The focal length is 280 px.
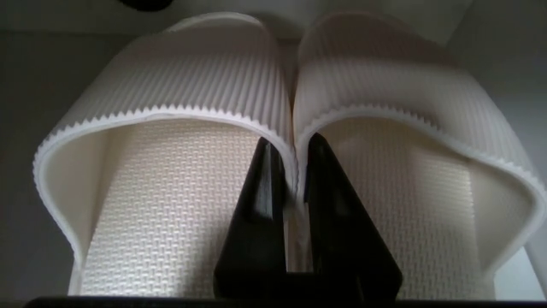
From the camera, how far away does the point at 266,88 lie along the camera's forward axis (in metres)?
0.112

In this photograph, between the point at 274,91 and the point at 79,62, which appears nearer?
the point at 274,91

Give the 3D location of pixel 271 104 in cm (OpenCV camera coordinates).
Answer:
(0.0, -1.8, 10.5)

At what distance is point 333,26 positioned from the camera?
14.6 centimetres

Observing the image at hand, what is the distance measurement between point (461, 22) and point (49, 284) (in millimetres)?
332

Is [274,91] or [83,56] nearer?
[274,91]

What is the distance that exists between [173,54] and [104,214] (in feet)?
0.262

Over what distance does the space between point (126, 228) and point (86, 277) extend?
26 millimetres

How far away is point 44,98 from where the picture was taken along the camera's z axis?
0.737 feet

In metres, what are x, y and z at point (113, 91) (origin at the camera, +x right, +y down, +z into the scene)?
(-0.061, -0.023, 0.105)

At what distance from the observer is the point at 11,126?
21.4 cm

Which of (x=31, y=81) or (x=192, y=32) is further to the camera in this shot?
(x=31, y=81)

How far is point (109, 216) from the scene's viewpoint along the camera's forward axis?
4.87 inches

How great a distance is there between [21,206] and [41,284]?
5.6 centimetres

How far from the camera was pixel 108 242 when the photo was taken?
11.9 centimetres

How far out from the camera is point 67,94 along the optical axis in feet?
0.741

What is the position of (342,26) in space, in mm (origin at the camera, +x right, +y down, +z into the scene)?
(36, -65, 143)

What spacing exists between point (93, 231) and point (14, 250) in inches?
3.78

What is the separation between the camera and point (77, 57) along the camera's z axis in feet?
0.787

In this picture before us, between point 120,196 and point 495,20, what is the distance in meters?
0.238

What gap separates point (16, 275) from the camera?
16.9cm
